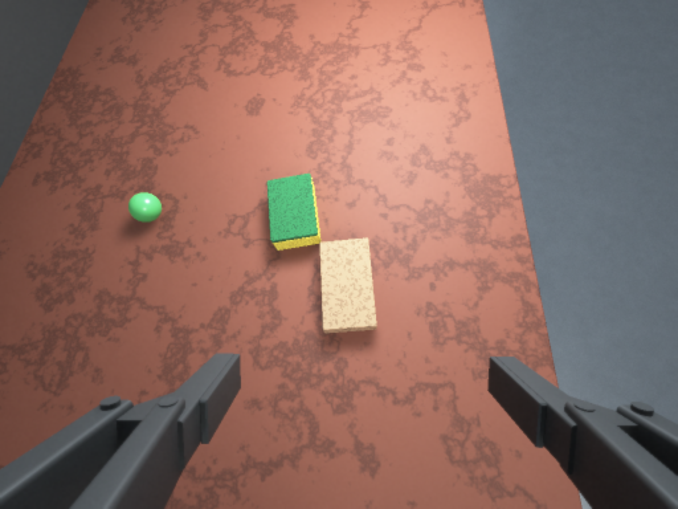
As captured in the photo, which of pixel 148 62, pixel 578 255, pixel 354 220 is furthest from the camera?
pixel 578 255

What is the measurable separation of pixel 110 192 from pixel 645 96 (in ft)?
7.042

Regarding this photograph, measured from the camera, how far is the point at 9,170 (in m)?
0.541

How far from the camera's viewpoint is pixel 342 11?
1.971 feet

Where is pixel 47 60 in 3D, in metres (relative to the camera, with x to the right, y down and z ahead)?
(-0.525, -0.349, 0.607)

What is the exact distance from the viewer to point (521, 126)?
1.569 metres

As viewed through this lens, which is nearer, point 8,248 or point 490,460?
point 490,460

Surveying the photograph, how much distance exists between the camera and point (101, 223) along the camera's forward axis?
0.483 meters

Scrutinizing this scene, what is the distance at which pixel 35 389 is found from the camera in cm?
40.3

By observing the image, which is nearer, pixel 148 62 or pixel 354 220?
pixel 354 220

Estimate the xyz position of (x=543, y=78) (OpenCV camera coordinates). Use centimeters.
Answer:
(100.5, -86.2, 165.9)

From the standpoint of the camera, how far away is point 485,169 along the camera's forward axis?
45.0 cm

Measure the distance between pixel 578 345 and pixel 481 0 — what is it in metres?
1.151

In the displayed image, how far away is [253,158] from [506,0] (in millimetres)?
2173

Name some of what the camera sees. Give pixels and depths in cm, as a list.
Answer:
- ball [145,207]: 44.4 cm
- box [347,286]: 38.7 cm
- sponge [293,212]: 42.1 cm

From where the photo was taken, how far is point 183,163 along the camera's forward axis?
50.9cm

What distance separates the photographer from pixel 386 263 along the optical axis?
416mm

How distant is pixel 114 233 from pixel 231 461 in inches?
13.41
